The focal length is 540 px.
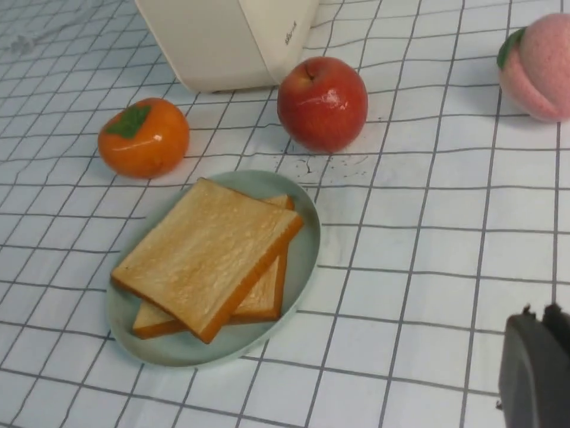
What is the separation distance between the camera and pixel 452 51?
521 mm

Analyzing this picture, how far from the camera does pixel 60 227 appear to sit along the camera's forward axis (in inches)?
22.52

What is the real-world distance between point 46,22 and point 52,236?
540mm

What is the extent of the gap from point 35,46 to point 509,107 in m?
0.76

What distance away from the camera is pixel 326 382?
0.36 meters

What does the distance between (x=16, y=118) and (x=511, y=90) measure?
64.6 cm

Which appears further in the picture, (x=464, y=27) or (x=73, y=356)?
(x=464, y=27)

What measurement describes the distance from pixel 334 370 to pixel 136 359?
148mm

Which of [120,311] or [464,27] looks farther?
[464,27]

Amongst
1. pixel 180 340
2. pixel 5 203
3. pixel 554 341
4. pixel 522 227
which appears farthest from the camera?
pixel 5 203

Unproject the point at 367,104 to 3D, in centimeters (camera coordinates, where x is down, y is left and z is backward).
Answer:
(-9.6, -7.3, -47.0)

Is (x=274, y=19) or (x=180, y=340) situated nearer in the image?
(x=180, y=340)

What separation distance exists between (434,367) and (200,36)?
370mm

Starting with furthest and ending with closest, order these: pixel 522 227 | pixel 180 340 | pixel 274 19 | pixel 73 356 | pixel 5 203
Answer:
1. pixel 5 203
2. pixel 274 19
3. pixel 73 356
4. pixel 180 340
5. pixel 522 227

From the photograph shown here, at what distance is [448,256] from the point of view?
382 mm

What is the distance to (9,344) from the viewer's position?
1.621ft

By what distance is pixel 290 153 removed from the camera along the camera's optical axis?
0.51 metres

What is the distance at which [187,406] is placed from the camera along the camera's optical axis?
1.268ft

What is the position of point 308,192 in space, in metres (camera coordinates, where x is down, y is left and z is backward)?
(-0.019, -0.021, -0.475)

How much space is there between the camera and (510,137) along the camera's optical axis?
0.43m

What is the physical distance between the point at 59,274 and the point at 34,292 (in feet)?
0.09

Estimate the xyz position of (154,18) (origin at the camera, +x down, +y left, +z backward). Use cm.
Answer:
(-18.4, 12.2, -52.4)

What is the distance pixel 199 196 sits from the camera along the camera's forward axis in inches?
18.40
